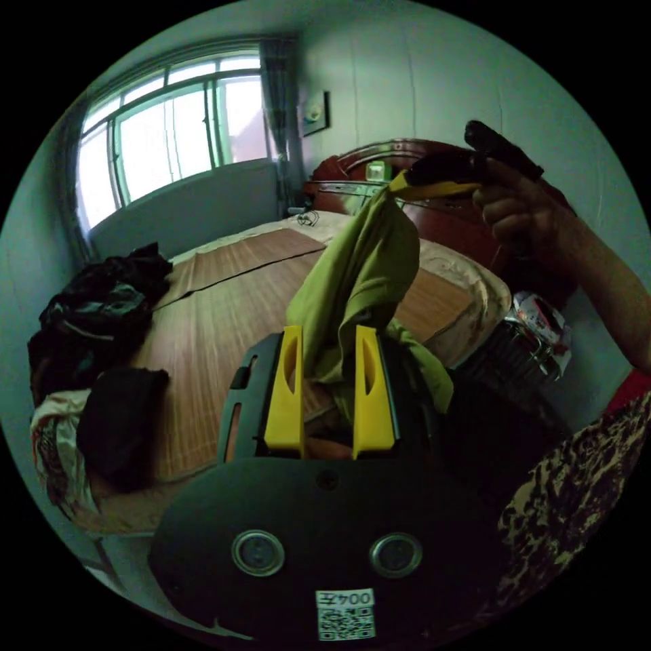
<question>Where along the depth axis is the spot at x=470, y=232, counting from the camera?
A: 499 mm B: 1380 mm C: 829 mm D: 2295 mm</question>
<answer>C</answer>
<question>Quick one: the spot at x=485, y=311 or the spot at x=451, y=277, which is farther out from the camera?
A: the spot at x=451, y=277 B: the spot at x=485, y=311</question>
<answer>A</answer>
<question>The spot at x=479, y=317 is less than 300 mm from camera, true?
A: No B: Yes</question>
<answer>A</answer>
